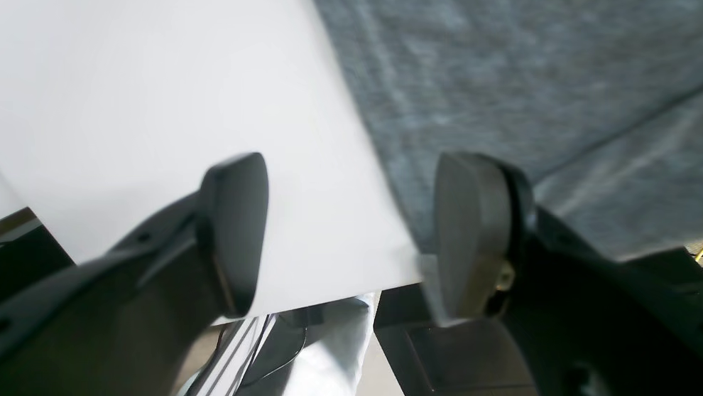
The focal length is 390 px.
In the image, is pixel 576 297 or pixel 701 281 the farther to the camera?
pixel 701 281

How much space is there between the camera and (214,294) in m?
0.09

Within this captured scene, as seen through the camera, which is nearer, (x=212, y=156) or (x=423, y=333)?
(x=212, y=156)

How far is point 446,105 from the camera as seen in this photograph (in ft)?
0.59

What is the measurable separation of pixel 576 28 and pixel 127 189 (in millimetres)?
275

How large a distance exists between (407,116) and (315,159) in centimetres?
5.7

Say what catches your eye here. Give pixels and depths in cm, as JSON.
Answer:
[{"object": "table", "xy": [133, 70], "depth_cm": 22.2}, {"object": "dark box", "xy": [461, 368], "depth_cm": 68.2}, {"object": "t-shirt", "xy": [538, 62], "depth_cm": 16.4}]

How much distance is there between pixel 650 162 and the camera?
0.17m

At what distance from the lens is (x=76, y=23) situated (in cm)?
21.9

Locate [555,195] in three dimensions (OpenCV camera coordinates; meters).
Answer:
(0.099, -0.001, 0.185)

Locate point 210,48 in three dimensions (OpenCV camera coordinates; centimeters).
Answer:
(-7.3, -7.7, 20.2)

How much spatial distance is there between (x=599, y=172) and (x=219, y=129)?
0.650 ft

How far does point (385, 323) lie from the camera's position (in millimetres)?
682

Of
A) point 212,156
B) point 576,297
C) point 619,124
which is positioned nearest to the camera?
point 576,297

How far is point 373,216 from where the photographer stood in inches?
8.64

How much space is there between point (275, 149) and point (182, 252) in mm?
146

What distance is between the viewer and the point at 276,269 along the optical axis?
0.26 meters

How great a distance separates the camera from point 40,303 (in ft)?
0.19
